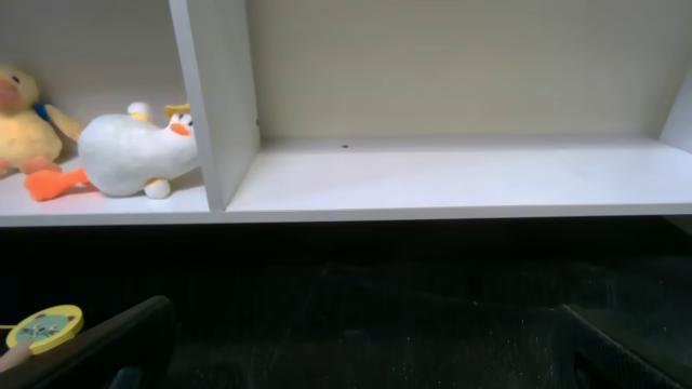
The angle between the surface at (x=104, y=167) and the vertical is 1 degree.
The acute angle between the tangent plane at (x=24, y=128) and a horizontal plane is 60 degrees.
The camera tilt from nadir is 62 degrees.
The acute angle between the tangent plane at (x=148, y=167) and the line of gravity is 9 degrees.
